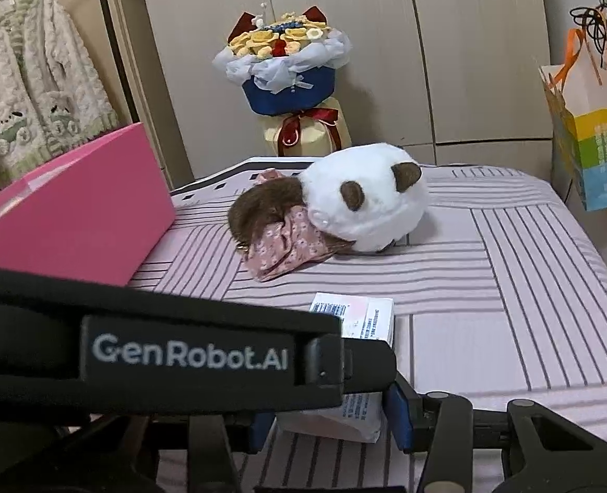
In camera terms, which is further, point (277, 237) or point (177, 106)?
point (177, 106)

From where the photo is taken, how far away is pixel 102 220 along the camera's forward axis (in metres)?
0.279

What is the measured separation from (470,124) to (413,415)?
999 millimetres

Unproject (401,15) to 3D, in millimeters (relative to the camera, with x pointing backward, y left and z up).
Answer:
(-825, -228, 583)

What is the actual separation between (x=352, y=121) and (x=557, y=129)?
20.66 inches

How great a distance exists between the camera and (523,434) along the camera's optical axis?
2.71 inches

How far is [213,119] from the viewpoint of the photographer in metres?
1.047

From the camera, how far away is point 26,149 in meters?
0.874

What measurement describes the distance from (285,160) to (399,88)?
554mm

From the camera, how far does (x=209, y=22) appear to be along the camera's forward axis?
90.8cm

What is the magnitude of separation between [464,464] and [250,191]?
0.227 metres

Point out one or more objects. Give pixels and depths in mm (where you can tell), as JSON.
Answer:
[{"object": "pink box", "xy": [73, 207], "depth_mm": 246}, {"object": "pink floral cloth", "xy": [282, 249], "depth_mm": 259}, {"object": "cardigan", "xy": [21, 87]}, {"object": "colourful paper bag", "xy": [595, 149], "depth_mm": 487}, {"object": "white plush", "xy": [365, 196], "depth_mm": 231}, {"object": "flower bouquet", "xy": [287, 66], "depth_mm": 693}]

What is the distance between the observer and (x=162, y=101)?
4.052ft

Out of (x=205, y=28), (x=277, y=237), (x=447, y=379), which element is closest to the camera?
(x=447, y=379)

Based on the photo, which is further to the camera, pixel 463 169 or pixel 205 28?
pixel 205 28

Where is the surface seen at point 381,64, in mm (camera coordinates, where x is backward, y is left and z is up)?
(-901, -189, 467)

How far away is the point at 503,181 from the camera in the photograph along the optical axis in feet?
1.133

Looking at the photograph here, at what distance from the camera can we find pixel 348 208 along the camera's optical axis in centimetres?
23.6
